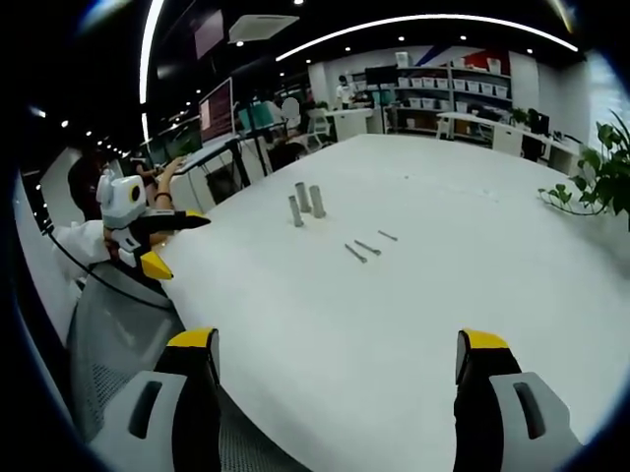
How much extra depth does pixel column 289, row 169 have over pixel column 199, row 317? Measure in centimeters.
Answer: 47.9
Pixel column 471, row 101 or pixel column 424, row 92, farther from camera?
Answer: pixel column 424, row 92
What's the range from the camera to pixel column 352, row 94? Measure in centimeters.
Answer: 420.0
